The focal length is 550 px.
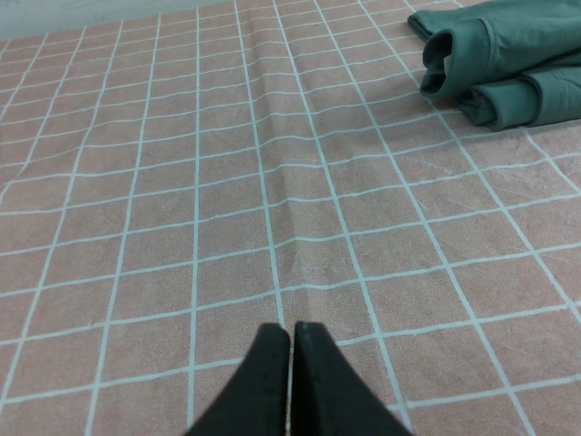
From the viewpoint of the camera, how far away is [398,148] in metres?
0.396

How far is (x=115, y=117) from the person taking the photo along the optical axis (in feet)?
1.581

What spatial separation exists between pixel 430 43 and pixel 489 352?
260 mm

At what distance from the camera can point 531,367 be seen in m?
0.248

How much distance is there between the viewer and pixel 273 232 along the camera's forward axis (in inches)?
13.33

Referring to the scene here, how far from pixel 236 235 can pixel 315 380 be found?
25.6 centimetres

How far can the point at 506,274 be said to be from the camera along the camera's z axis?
0.955ft

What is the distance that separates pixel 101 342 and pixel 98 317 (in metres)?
0.019

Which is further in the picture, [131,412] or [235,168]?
[235,168]

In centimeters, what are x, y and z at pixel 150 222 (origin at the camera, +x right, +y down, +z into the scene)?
(-9.3, 0.3, 36.2)

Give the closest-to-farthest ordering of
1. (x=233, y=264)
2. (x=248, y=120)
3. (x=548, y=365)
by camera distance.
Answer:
(x=548, y=365)
(x=233, y=264)
(x=248, y=120)

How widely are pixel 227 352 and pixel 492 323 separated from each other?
0.131 m

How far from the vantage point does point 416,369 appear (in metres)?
0.253

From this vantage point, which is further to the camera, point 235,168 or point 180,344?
point 235,168

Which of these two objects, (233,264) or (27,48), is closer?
(233,264)

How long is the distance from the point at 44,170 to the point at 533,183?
1.152 feet

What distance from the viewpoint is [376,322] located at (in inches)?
10.87

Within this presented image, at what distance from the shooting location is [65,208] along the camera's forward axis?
386 millimetres

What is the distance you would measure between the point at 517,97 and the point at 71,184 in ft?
1.062

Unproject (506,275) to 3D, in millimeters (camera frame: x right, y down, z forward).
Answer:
(114, 30, 290)

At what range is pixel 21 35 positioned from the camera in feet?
2.147

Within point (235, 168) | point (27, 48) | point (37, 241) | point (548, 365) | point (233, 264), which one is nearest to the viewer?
point (548, 365)

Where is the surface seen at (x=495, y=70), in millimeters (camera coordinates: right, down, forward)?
(141, -102, 383)
